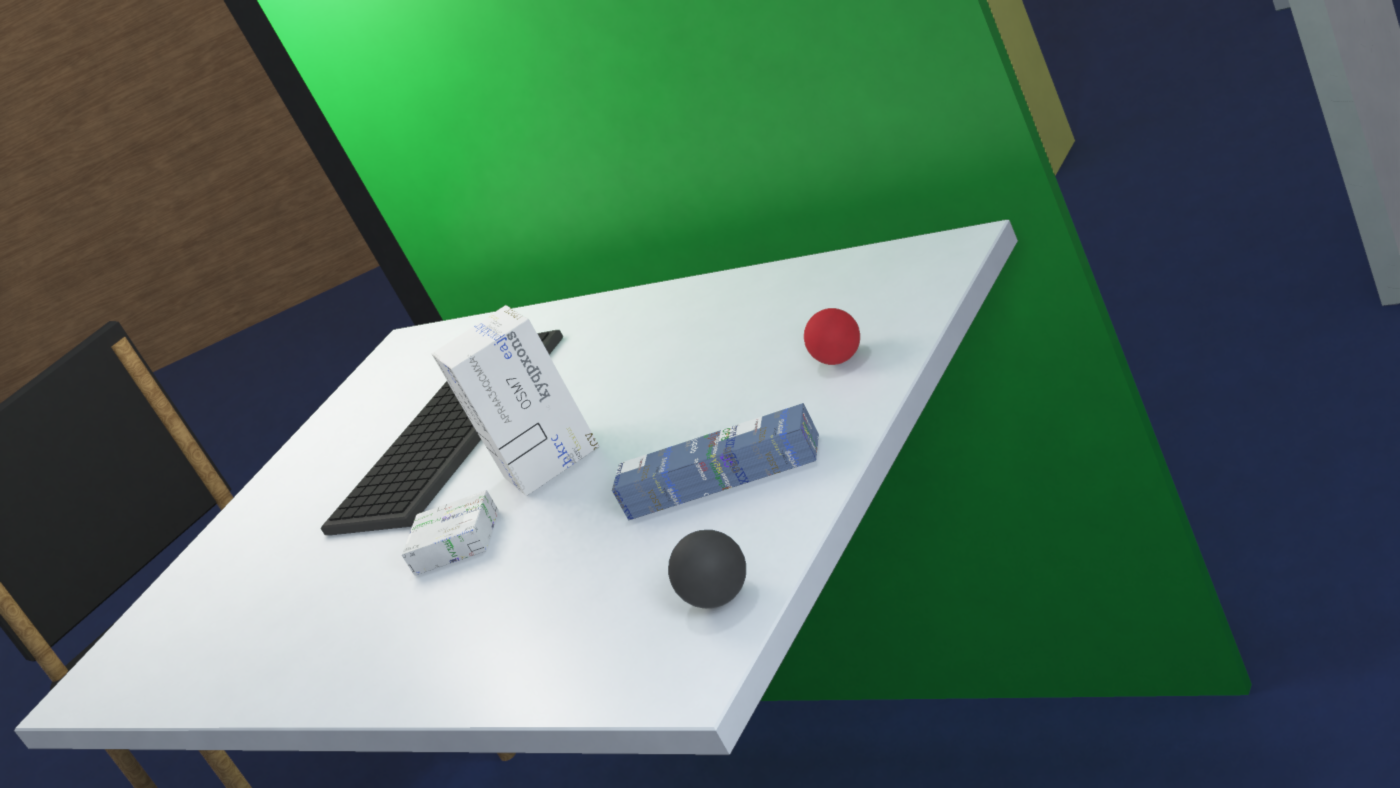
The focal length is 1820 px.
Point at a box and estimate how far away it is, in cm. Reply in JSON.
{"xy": [716, 462], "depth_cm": 169.2}
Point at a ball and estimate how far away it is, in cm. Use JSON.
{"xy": [707, 569], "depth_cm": 150.6}
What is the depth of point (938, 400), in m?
2.257
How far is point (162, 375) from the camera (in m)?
5.358
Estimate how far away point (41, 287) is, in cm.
527.8
